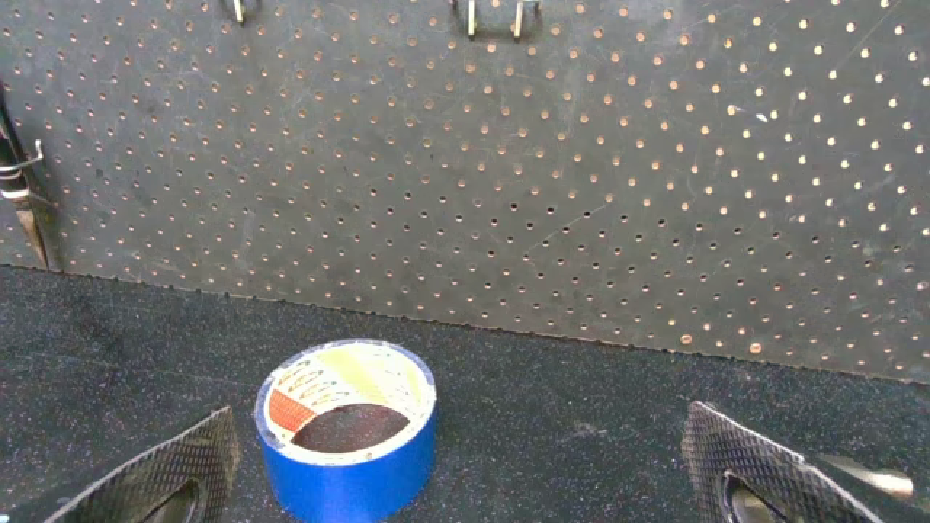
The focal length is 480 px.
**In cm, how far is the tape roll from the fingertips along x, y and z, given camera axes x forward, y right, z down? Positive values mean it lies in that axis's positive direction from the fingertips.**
11.8, -5.3, 5.7

